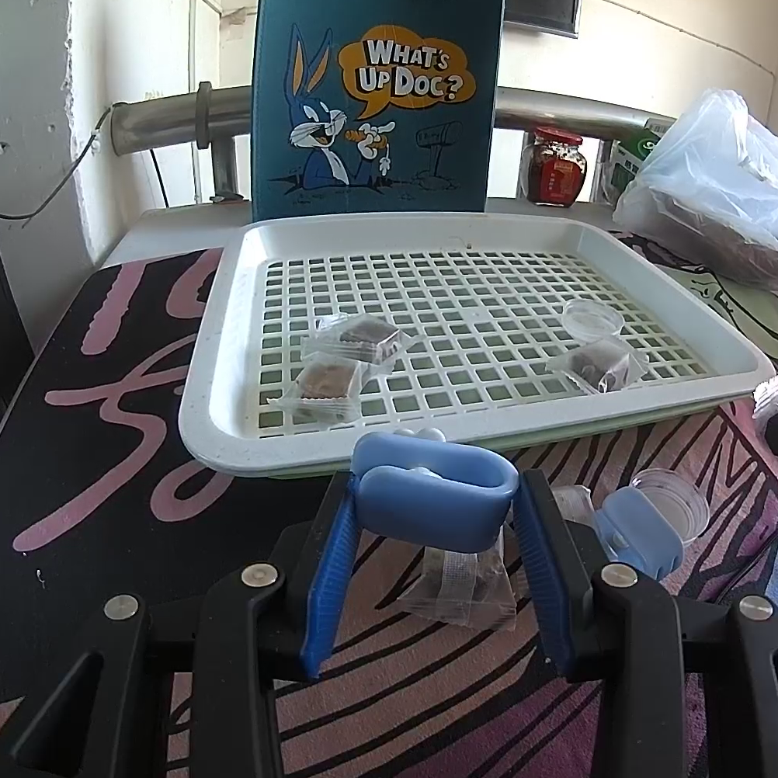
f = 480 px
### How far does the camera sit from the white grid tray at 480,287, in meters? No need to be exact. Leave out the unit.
0.33

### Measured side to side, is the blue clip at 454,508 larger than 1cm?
yes

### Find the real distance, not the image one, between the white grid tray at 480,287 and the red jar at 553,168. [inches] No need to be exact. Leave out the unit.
13

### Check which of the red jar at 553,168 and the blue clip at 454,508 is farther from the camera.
red jar

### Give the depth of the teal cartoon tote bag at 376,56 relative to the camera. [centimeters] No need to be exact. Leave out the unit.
41

